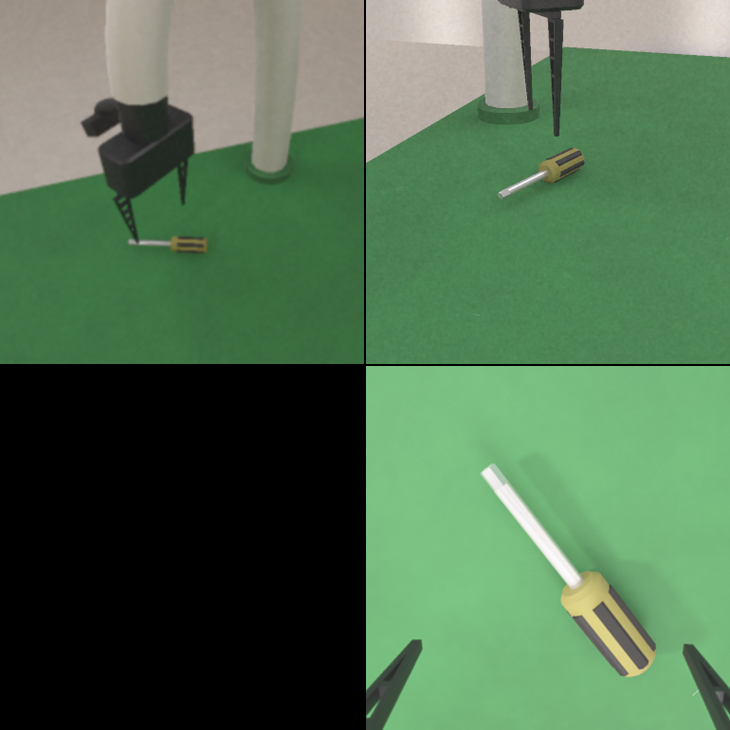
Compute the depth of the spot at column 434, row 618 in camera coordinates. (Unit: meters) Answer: Roughly 0.235 m from the viewpoint.
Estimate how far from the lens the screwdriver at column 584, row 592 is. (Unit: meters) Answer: It's roughly 0.198 m from the lens.
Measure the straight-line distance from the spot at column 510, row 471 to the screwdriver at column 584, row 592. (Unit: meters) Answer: Somewhere around 0.067 m.
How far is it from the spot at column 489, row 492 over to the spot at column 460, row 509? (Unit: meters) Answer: Just about 0.017 m.
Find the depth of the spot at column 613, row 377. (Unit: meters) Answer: That's 0.181 m.
